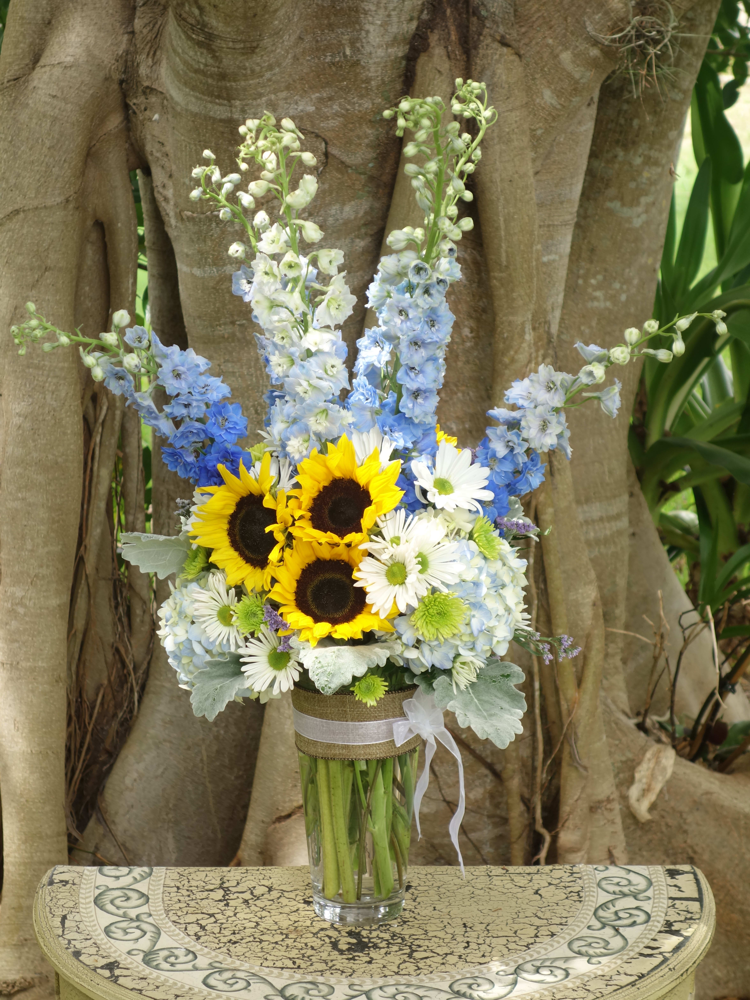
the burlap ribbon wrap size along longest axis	0.13 meters
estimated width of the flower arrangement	0.77 meters
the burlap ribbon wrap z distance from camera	1.45 meters
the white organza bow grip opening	0.06 meters
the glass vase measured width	0.11 meters
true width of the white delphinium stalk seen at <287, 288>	0.11 meters
